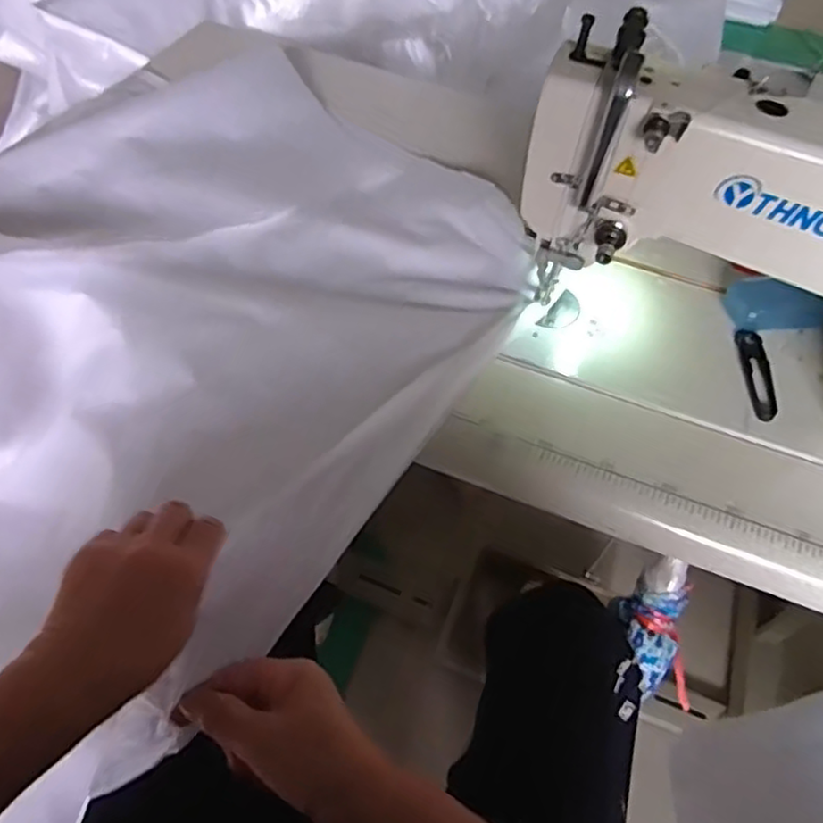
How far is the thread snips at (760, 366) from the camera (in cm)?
61.5
